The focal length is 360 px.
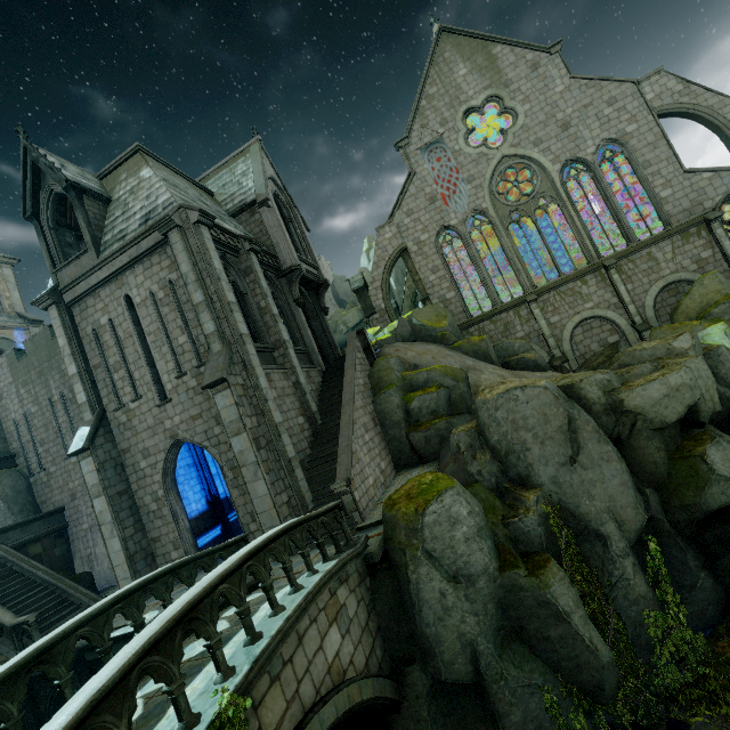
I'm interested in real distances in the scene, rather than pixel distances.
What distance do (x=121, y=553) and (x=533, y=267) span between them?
60680 mm

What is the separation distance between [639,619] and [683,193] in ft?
80.5

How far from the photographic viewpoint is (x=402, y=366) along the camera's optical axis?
1861 cm

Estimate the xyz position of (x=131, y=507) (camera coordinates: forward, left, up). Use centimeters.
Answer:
(1424, 910, -554)

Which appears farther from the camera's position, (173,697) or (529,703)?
(529,703)

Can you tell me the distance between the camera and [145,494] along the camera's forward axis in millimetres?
14367

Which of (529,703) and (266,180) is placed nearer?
(529,703)

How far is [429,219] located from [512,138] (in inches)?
291

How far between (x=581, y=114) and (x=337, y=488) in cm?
2784

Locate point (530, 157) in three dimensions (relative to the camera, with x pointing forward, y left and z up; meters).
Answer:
(24.48, -11.13, 13.89)

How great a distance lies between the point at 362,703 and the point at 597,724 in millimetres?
5604

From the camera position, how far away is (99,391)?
15.0m

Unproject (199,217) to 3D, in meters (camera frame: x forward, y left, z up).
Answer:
(13.27, 6.04, 5.37)

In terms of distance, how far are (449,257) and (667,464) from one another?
117 ft

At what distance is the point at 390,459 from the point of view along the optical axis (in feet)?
53.0

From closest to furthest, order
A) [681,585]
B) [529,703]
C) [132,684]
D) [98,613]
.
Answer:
[132,684] → [98,613] → [529,703] → [681,585]

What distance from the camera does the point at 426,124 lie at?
26.4 metres

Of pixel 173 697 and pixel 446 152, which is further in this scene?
pixel 446 152

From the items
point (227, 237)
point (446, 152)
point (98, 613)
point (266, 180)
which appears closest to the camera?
point (98, 613)

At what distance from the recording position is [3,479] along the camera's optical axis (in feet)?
64.3

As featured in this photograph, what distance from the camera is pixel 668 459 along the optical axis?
1052 centimetres

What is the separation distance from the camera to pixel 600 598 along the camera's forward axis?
9.00 metres

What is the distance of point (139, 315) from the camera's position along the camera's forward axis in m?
14.3
